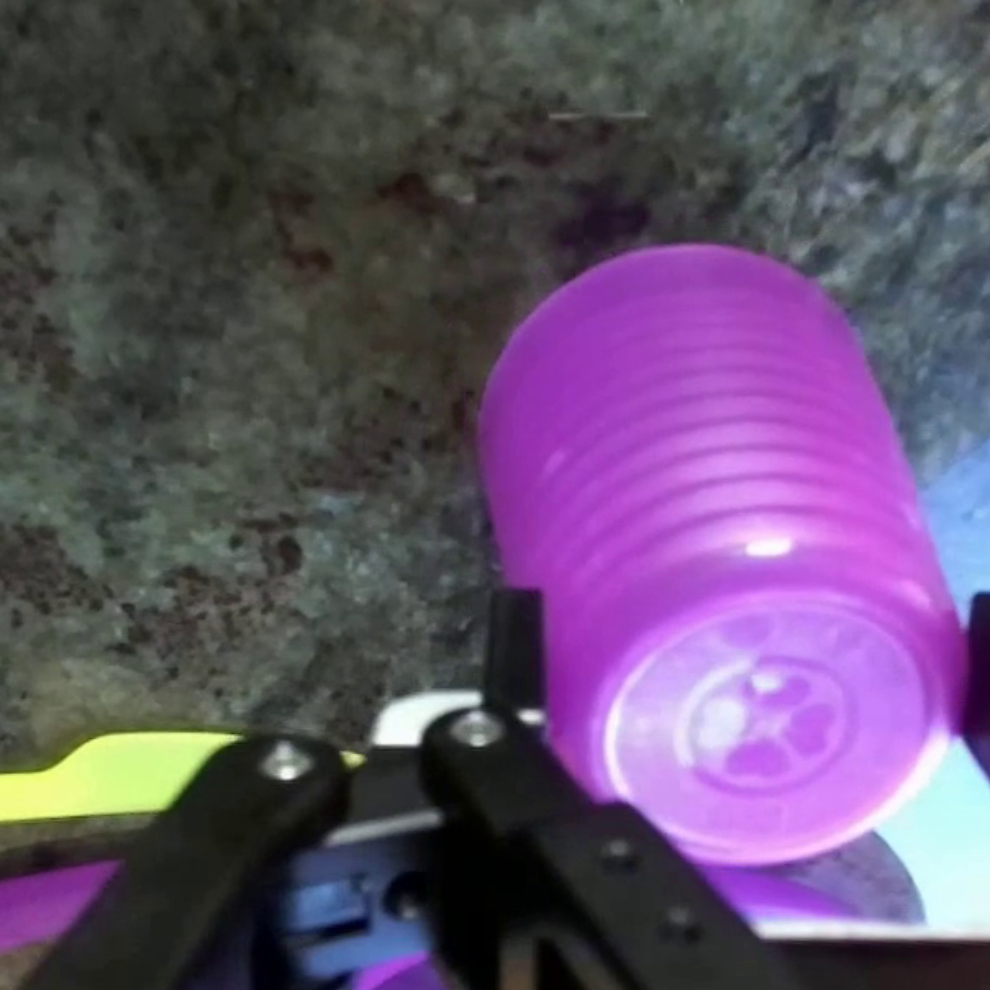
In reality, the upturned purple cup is 0.055 m wide.
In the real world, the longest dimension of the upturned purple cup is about 0.097 m.
